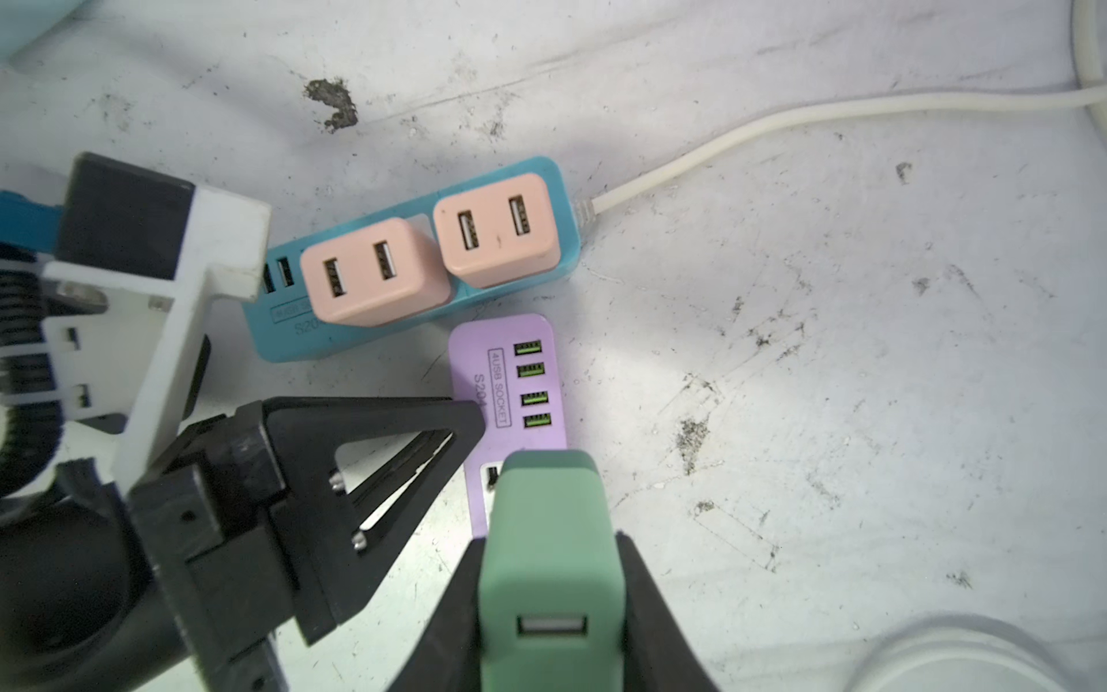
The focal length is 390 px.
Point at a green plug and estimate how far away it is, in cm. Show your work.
Location: (551, 589)
Edge pixels: (481, 571), (622, 571)
Size in the image = 622 - 481 = 141 px
Actual size ≈ 2.5 cm
Depth = focal length * actual size / size in the image = 390 * 2.5 / 141 = 6.9 cm
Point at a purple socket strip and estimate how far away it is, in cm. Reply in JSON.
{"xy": [501, 352], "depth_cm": 17.9}
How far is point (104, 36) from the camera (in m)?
0.212
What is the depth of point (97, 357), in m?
0.112
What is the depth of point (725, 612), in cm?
20.7
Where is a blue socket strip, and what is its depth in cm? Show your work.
Location: (290, 333)
Edge pixels: (246, 318), (572, 208)
Size in the image = sqrt((572 - 246)^2 + (318 - 208)^2) = 344 px
Actual size ≈ 15.8 cm
Depth = focal length * actual size / size in the image = 390 * 15.8 / 344 = 17.9 cm
